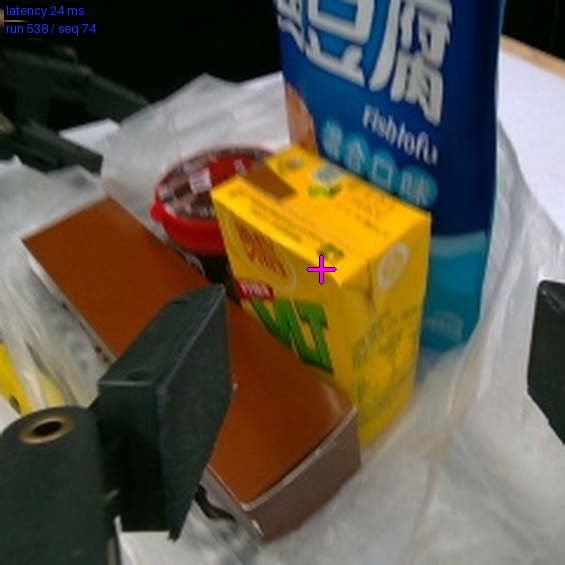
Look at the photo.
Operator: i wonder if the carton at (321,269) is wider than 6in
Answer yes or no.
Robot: no
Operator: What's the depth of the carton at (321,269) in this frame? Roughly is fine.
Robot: approx. 6in
